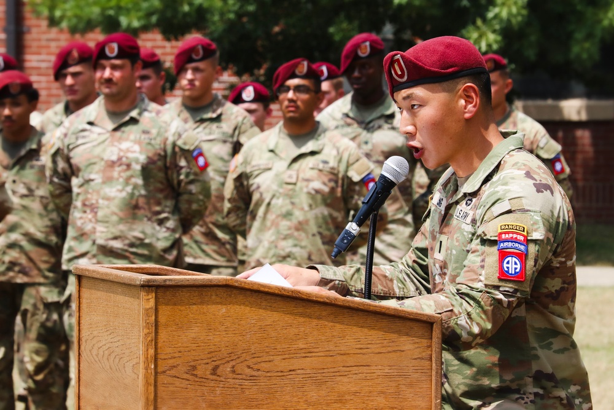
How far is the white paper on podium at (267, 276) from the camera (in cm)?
547.5
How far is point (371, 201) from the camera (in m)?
5.699
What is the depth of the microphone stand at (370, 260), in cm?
563.7
